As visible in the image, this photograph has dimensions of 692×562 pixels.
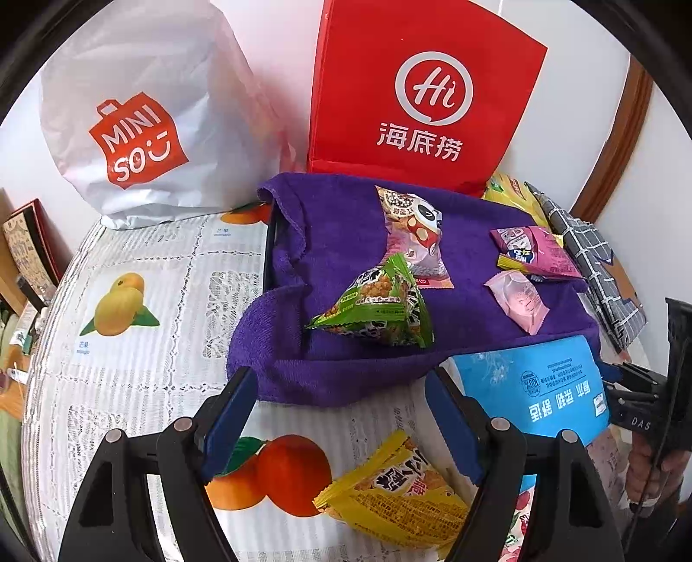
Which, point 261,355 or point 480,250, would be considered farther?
point 480,250

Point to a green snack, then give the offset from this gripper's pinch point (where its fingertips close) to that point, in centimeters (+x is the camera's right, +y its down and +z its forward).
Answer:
[377, 306], offset (2.1, -3.1, 1.7)

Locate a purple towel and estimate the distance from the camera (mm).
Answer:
[342,241], 244 mm

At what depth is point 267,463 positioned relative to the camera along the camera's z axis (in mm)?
130

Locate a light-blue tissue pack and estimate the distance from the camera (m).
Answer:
[536, 385], 0.116 m

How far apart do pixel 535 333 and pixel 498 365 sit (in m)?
0.118

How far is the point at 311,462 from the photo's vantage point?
0.442ft

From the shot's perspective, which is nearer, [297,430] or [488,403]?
[488,403]

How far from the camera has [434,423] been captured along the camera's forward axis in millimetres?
137

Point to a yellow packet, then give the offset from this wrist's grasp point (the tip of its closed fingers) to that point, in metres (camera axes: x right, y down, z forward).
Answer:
(390, 492), offset (0.025, 0.060, -0.027)

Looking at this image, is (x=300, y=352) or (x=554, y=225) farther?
(x=554, y=225)

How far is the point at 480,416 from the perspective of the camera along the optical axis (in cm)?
7.4

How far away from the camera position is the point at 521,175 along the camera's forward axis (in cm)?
39.7

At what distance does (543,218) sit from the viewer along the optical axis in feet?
1.119

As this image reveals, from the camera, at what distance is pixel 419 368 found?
0.145m

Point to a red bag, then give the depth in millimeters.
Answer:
[423,95], 193 millimeters

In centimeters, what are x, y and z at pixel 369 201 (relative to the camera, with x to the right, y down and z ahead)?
(3.1, -10.5, 26.8)

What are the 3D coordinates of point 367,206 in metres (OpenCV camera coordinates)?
(0.029, -0.098, 0.268)

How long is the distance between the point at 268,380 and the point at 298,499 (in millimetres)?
74

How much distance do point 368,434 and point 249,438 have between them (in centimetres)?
7.3

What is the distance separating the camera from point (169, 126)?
15.1 cm

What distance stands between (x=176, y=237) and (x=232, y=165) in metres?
0.090
